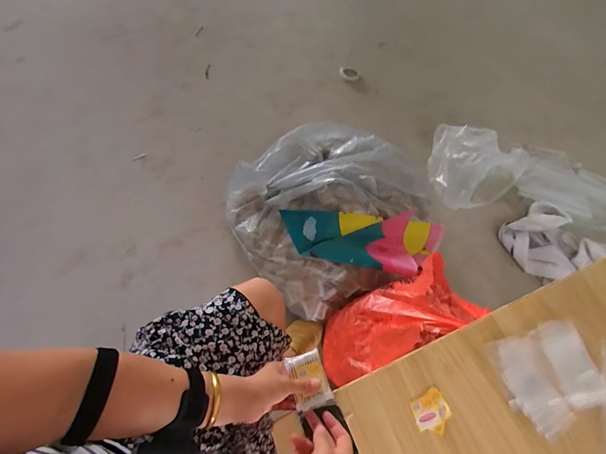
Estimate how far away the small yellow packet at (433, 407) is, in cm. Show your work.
Endpoints: (421, 395), (443, 434)
Physical span ~ 6.9 cm
Apparent span = sqrt((443 - 421)**2 + (434 - 395)**2) = 45 px
Focal length ~ 340 px
Depth = focal length * physical span / apparent span = 340 * 6.9 / 45 = 52.1 cm
